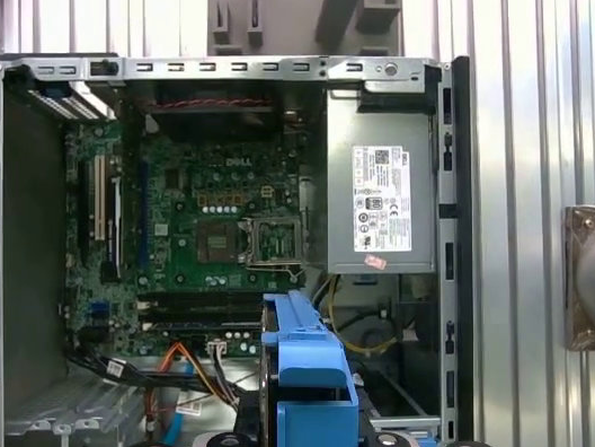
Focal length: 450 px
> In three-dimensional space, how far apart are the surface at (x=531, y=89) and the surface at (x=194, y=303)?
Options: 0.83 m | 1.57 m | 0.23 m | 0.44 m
0.44 m
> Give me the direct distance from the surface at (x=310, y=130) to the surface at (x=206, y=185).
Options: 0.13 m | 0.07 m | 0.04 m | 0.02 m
0.13 m
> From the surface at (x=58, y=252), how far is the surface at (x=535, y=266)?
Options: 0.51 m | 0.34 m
0.51 m
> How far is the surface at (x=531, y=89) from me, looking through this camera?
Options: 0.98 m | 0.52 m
0.52 m
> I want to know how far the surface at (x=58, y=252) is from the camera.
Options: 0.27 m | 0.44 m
0.44 m
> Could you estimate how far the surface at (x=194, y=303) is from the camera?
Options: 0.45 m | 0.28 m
0.45 m
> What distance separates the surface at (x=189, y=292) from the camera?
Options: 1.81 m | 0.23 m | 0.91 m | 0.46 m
0.46 m
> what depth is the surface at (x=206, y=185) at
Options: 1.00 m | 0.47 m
0.47 m
